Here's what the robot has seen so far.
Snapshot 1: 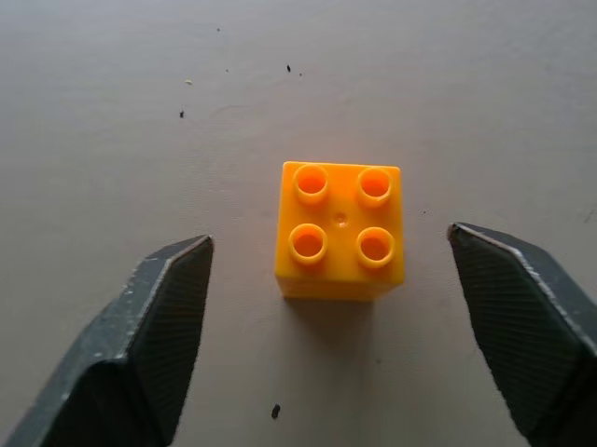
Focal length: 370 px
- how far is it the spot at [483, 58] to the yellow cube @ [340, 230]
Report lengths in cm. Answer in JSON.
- {"answer_cm": 12.8}
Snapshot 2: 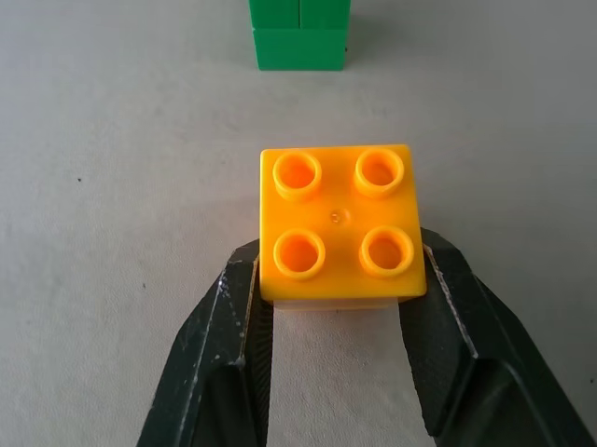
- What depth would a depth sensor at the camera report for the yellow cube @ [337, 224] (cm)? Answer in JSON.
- {"answer_cm": 7.7}
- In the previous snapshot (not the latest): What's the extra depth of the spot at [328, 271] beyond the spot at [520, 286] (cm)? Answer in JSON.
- {"answer_cm": 2.4}
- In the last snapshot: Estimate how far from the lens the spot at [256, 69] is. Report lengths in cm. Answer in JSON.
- {"answer_cm": 14.0}
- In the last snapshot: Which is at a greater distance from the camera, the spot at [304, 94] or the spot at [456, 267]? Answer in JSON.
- {"answer": "spot at [304, 94]"}
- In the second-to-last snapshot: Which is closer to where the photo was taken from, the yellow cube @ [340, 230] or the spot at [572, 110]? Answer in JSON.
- {"answer": "yellow cube @ [340, 230]"}
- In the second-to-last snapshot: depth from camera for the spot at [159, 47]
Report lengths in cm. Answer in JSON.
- {"answer_cm": 16.0}
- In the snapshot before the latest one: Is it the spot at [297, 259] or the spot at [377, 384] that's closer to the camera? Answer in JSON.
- {"answer": "spot at [297, 259]"}
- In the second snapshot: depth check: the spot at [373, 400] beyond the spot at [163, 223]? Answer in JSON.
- {"answer": false}
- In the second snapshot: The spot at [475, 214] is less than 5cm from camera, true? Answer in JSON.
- {"answer": false}
